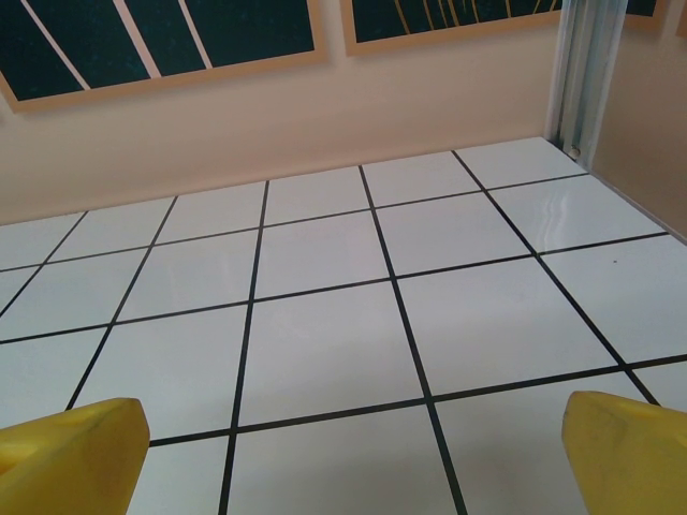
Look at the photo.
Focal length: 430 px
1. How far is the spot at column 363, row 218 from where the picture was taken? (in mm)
approximately 364 mm
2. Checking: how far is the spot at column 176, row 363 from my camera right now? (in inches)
approximately 10.1 in
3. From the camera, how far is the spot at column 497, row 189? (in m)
approximately 0.371 m
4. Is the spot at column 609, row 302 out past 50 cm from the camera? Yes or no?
no
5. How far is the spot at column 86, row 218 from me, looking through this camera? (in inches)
approximately 17.4 in
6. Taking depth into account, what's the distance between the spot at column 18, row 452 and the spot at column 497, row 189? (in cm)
approximately 36.9 cm
